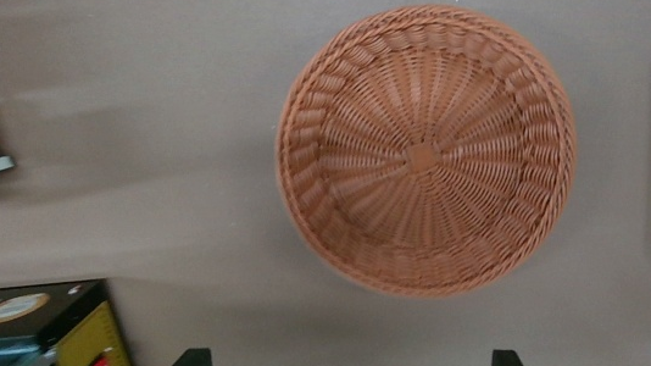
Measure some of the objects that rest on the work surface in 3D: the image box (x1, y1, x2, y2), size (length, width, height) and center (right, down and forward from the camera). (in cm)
1. round wicker basket: [277, 5, 575, 296]; [28.3, 28.2, 5.9]; [10.1, -2.5, 48.1] cm

